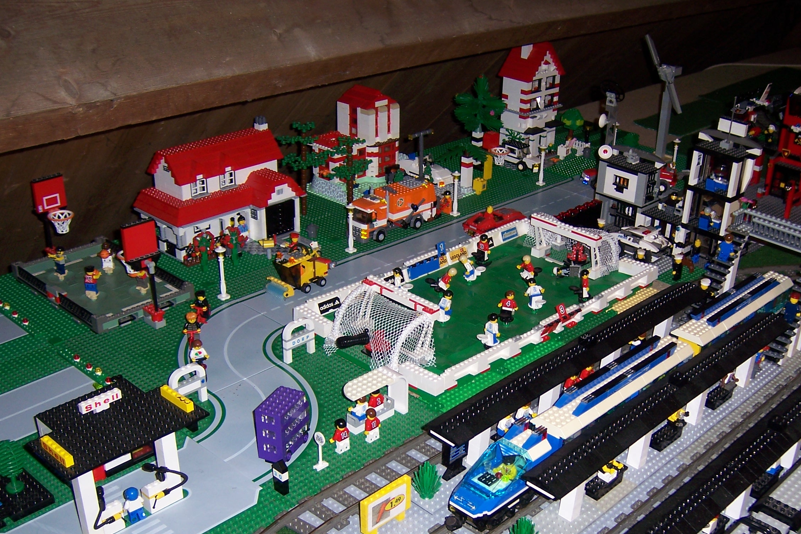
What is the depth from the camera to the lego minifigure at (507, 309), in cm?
138.4
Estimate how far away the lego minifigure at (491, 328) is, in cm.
131.9
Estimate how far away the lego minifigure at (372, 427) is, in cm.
113.3
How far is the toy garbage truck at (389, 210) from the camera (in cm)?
171.9
